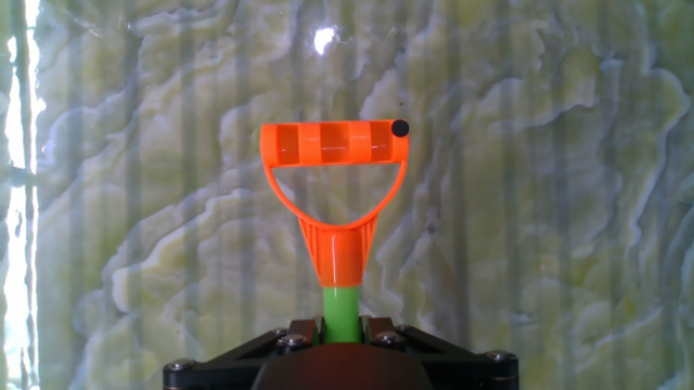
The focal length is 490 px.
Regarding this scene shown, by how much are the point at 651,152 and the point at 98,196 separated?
0.418m

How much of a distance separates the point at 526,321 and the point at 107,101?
1.147 ft

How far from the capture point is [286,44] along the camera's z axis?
367mm

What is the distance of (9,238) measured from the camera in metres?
0.349

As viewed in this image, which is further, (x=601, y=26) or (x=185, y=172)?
(x=601, y=26)

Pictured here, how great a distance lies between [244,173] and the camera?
0.361 meters

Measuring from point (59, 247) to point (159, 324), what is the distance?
0.295 feet

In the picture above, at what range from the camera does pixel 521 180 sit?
375 millimetres

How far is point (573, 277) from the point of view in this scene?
0.375 meters

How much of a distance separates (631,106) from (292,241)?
0.925 feet

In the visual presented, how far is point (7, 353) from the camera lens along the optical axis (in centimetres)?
34.6

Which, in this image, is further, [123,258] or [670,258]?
[670,258]

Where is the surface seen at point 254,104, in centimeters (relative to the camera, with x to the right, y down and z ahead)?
(-7.1, -6.4, 36.3)

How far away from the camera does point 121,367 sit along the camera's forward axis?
35.0cm

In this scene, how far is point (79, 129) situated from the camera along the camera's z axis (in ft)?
1.164

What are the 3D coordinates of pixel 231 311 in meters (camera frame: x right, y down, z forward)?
(-0.086, 0.088, 0.357)

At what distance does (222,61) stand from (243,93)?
2.8 cm

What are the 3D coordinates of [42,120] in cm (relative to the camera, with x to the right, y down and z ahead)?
(-22.1, -5.0, 35.3)

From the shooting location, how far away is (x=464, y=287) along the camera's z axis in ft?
1.211

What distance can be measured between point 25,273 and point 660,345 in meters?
0.474
